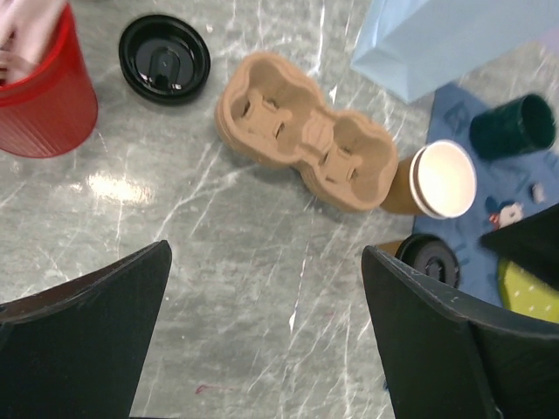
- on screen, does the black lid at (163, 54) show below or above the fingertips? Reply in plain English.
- The black lid at (163, 54) appears above the fingertips in the photo.
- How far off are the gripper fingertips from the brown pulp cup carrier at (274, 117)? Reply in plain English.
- 277mm, roughly.
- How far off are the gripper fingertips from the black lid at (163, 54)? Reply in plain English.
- 302mm, roughly.
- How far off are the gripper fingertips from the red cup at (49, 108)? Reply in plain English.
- 205mm, roughly.
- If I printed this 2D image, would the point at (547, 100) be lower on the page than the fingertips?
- No.
